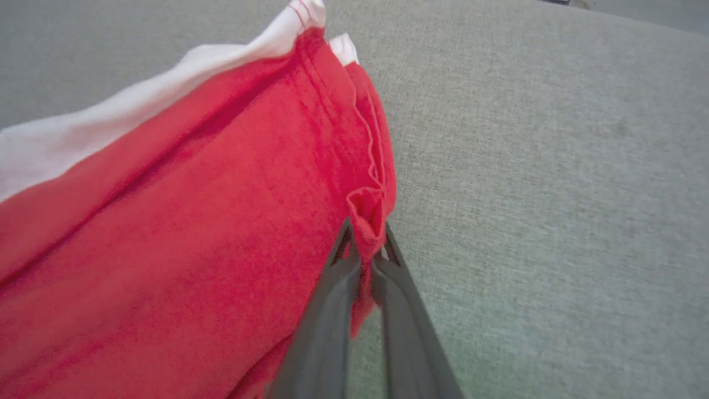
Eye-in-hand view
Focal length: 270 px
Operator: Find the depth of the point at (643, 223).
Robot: 5.0 inches.
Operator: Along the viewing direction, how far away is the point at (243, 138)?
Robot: 5.8 inches.
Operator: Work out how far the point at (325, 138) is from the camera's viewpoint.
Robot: 5.5 inches.
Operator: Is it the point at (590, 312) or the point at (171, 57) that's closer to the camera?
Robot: The point at (590, 312).
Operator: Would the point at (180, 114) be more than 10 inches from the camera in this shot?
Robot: No.
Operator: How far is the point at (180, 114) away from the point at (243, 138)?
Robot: 1.6 inches.
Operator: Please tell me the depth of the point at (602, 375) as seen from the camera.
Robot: 4.2 inches.
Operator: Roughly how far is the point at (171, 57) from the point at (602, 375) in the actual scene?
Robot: 11.9 inches.
